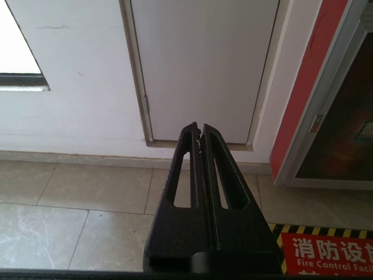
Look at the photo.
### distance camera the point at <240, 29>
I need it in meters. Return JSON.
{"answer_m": 0.922}

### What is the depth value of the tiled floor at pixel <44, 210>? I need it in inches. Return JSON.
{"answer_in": 52.5}

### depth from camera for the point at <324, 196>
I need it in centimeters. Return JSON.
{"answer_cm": 135.3}

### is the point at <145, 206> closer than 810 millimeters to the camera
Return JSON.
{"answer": false}

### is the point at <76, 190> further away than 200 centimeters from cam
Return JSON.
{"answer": false}

